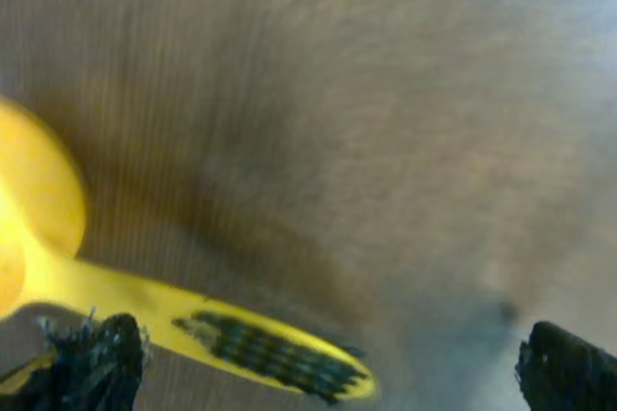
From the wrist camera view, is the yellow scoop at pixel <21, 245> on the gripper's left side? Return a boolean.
True
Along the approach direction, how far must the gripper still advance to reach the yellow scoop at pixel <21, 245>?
0.033 metres.
